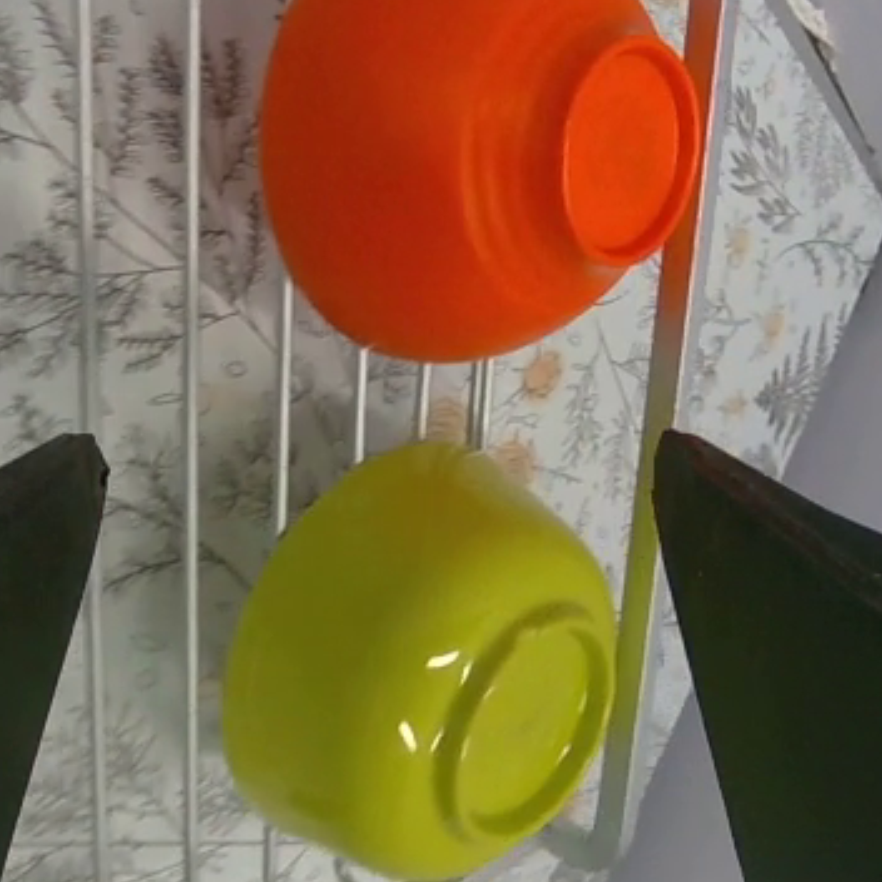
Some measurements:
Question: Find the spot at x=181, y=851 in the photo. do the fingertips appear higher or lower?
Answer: The fingertips are higher in the photo.

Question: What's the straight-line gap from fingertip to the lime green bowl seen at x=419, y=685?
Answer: I estimate 8.5 cm.

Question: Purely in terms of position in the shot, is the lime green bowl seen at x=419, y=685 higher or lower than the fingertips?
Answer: In the shot, the lime green bowl seen at x=419, y=685 appears lower than the fingertips.

